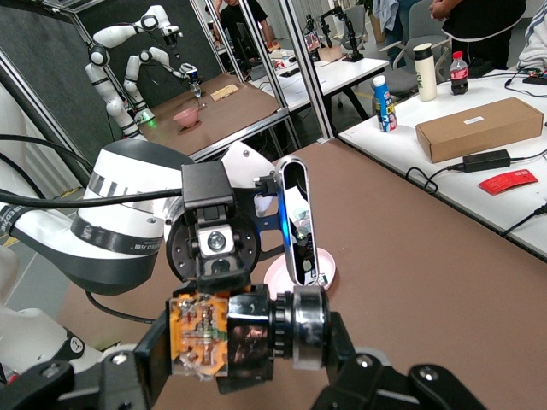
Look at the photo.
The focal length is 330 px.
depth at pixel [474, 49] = 149.4 cm
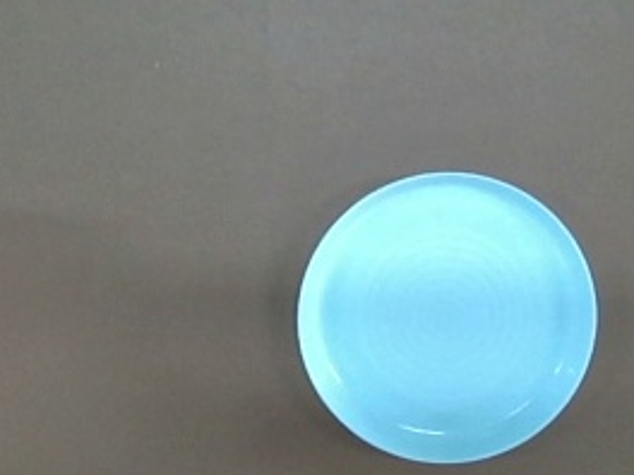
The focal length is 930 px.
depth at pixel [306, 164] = 58.0 cm
